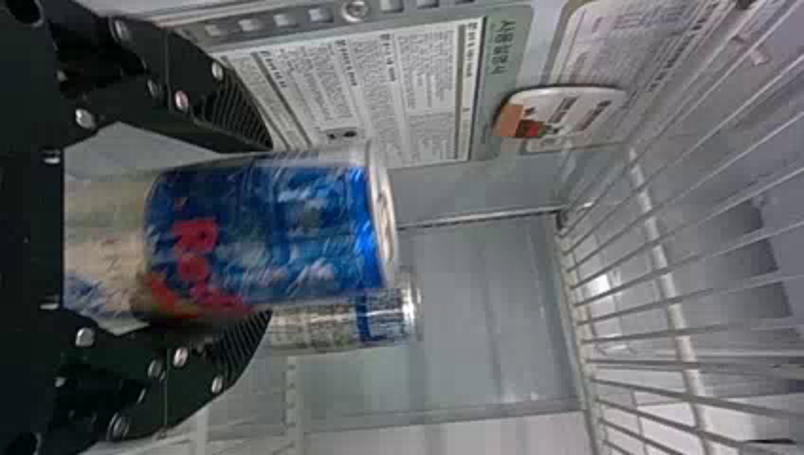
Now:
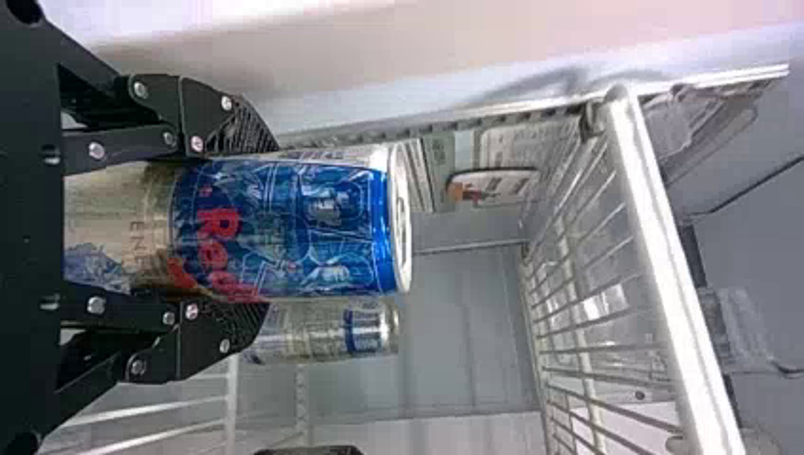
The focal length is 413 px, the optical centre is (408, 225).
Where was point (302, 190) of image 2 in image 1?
moved
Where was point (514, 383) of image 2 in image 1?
[549, 379]
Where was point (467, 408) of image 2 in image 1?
[492, 410]
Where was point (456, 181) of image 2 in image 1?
[514, 102]
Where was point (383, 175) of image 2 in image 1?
moved
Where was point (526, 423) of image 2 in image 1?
[565, 427]
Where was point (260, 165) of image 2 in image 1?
moved
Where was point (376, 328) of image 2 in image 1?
[398, 309]
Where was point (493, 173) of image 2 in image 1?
[568, 90]
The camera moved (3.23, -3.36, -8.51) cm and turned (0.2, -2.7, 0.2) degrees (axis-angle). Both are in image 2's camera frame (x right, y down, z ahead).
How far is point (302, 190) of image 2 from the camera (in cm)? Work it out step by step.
In image 1: it moved, so can't triangulate
Depth by eye: about 13.0 cm
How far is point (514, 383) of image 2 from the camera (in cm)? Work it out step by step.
In image 1: (549, 379)
Lens distortion: small
Corrected for the turn = (549, 379) rotated by (-0.2, 2.7, -0.2) degrees = (572, 383)
Parallax in x = 572 - 514 = 58 px
Pixels from centre = 572 - 408 = 164 px
Depth = (focal length * move right - pixels from centre * move ahead) / parallax = (413 * 3.23 - 164 * (-8.51)) / 58 = (1333.99 - (-1395.64)) / 58 = 2729.63 / 58 = 47.1 cm
